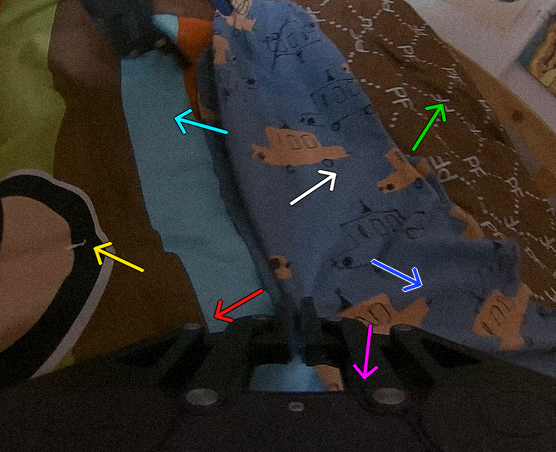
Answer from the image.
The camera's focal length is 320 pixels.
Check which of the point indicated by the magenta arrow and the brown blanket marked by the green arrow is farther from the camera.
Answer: the brown blanket marked by the green arrow
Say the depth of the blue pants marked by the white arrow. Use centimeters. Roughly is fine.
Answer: 26 centimeters
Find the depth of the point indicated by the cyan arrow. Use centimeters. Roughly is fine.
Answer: 24 centimeters
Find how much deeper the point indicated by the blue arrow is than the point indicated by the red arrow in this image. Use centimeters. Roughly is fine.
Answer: 6 centimeters
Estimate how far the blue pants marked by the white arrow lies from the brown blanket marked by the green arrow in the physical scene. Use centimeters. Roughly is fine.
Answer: 24 centimeters
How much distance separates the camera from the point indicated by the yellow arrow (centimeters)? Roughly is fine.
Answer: 14 centimeters
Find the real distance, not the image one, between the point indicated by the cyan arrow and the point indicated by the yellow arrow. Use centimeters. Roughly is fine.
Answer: 14 centimeters
